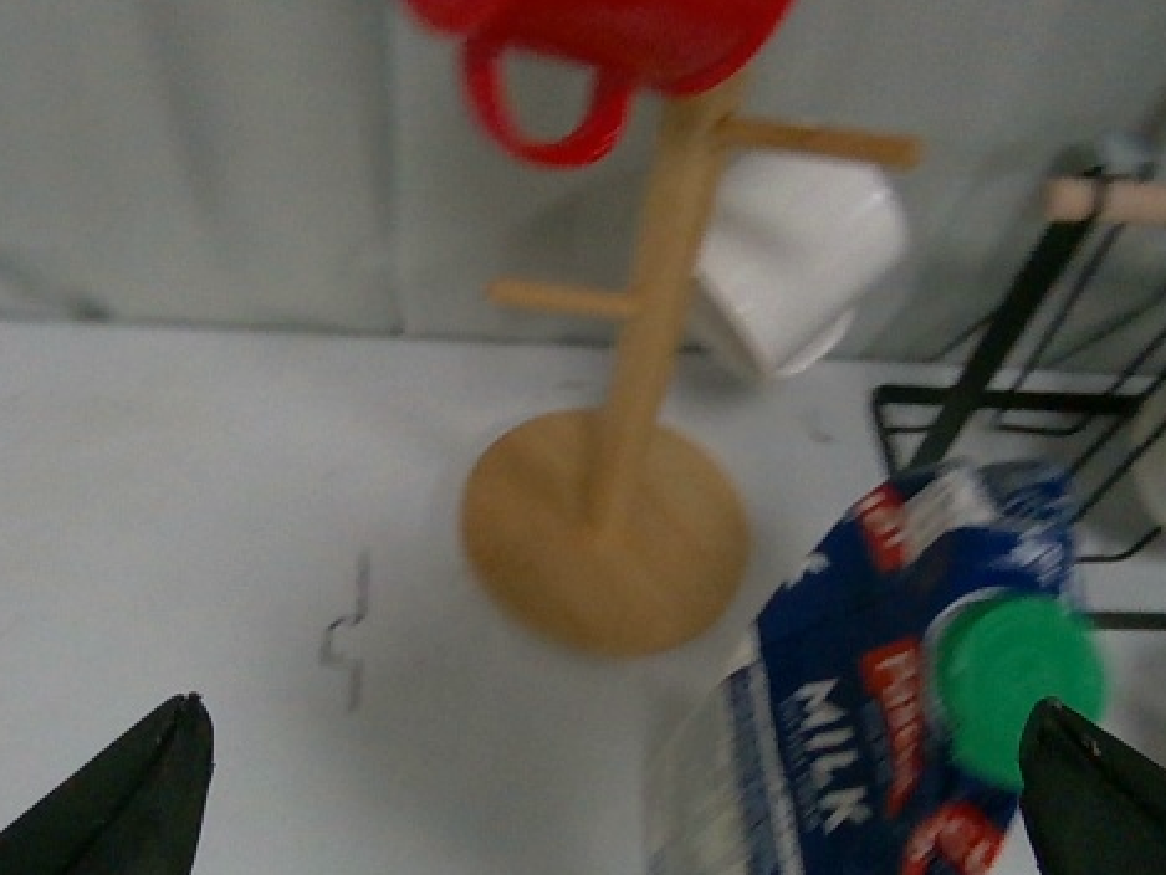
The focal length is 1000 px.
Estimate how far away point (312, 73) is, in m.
0.36
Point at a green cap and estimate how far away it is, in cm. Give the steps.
Location: (1013, 655)
Edges: (946, 708), (1101, 671)
Span in pixels = √((1101 - 946)² + (708 - 671)²) = 159 px
True span ≈ 2.9 cm
Distance from the camera = focal length × true span / span in pixels = 1000 × 2.9 / 159 = 18.2 cm
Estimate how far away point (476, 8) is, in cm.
19.5
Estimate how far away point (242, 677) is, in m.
0.39
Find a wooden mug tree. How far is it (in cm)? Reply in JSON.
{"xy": [602, 530], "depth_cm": 41.6}
